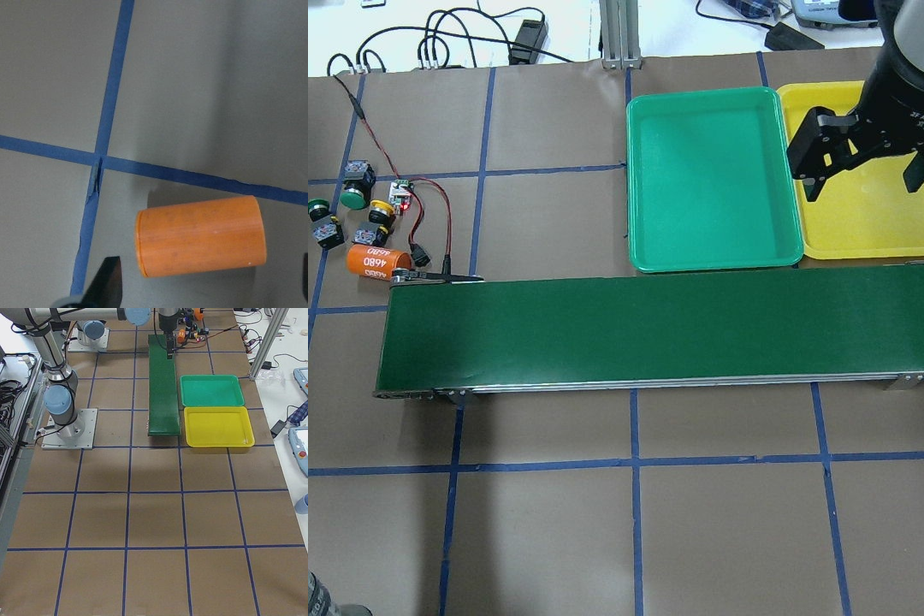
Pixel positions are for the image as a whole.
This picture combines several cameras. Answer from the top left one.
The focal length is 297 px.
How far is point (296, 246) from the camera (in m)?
0.223
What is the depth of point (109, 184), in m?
0.229
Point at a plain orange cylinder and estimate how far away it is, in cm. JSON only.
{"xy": [199, 237], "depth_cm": 18.1}
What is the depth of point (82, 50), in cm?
22.7
